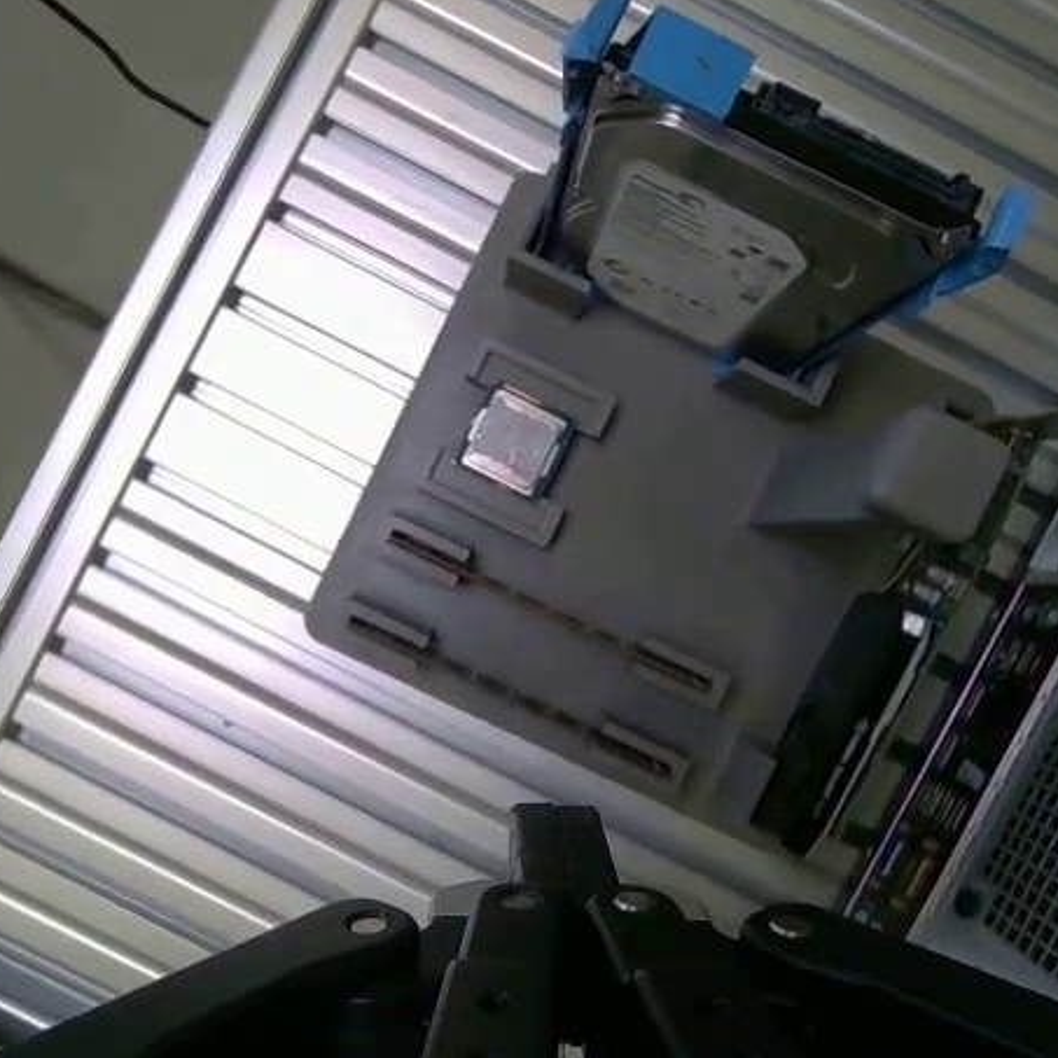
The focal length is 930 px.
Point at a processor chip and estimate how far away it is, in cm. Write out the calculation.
Pixel: (517, 440)
Endpoints: (475, 420), (555, 465)
Span in pixels = √((555 − 475)² + (465 − 420)²) = 92 px
Actual span ≈ 3.5 cm
Depth = focal length × actual span / span in pixels = 930 × 3.5 / 92 = 35.4 cm
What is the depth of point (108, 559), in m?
0.37
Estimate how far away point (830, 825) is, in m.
0.30
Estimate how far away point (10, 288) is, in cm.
115.8
